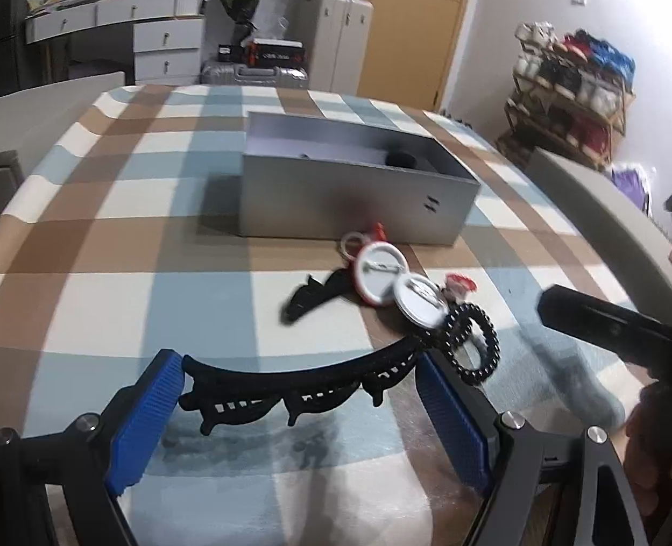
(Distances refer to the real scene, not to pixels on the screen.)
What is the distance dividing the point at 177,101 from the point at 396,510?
0.573 meters

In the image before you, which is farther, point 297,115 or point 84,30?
point 84,30

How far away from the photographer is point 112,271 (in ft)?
0.585

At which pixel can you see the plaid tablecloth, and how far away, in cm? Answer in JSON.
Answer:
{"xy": [170, 201], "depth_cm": 24.3}

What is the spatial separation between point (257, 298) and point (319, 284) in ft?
0.124

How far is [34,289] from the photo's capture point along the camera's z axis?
0.149 m

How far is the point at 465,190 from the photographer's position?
0.237m

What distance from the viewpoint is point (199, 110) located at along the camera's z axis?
417 millimetres

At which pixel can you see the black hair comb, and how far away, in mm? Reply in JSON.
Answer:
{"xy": [294, 387], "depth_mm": 110}

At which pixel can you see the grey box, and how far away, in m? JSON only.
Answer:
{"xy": [353, 201], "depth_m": 0.227}

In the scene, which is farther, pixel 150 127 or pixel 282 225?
pixel 150 127

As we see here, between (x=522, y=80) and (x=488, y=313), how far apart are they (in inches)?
72.20

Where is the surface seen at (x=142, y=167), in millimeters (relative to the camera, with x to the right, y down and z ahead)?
(-191, -106, 276)

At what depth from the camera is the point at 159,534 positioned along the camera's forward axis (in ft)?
0.287

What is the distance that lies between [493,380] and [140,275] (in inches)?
9.12

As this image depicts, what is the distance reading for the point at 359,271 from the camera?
0.202 m

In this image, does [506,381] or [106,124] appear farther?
[106,124]

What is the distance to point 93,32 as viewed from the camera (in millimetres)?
1129

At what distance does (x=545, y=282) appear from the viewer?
0.907 feet

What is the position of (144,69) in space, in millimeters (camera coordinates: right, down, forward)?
(-900, -996, 1181)
